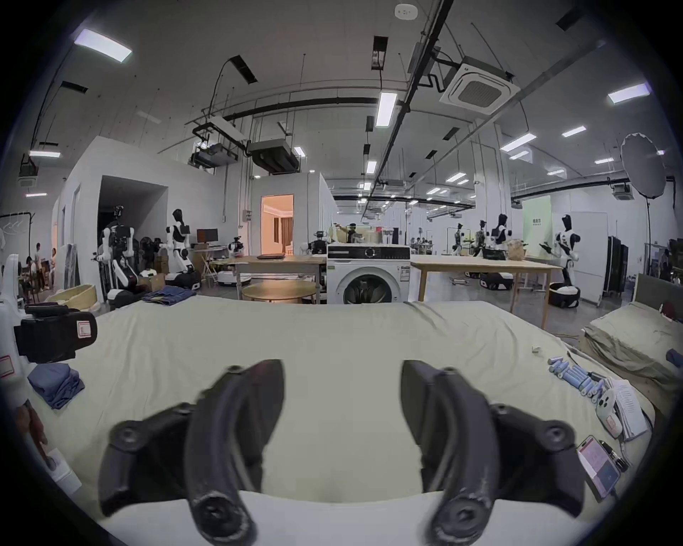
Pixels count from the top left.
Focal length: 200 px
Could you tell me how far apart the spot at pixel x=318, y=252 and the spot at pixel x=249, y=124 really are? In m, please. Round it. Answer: ~5.41 m
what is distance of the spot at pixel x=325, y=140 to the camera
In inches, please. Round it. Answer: Somewhere near 287 in.
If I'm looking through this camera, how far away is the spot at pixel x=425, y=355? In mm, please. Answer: Depth: 499 mm.
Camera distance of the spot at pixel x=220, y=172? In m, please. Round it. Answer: That's 5.26 m.
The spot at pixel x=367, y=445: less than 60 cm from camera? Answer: Yes
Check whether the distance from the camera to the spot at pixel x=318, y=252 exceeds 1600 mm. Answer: Yes
